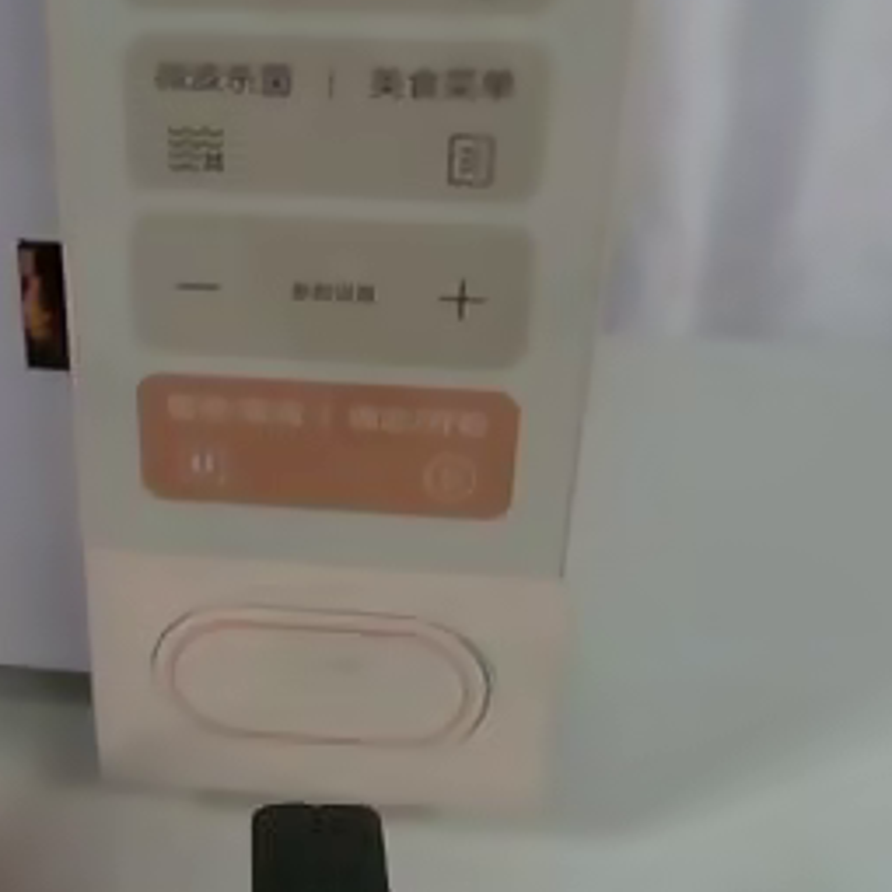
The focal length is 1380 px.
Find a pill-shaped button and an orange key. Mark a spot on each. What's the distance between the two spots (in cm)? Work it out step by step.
Pill-shaped button: pixel (323, 673), depth ≈ 23.7 cm
Orange key: pixel (330, 446), depth ≈ 21.6 cm
Gap in the image plane ≈ 4.0 cm
Depth gap = 23.7 - 21.6 = 2.1 cm
Straight-line distance = √(gap in the image plane² + depth gap²) = √(4.0² + 2.1²) = 4.5 cm
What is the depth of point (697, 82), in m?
0.495
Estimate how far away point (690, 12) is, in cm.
48.4
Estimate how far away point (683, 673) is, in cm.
30.1
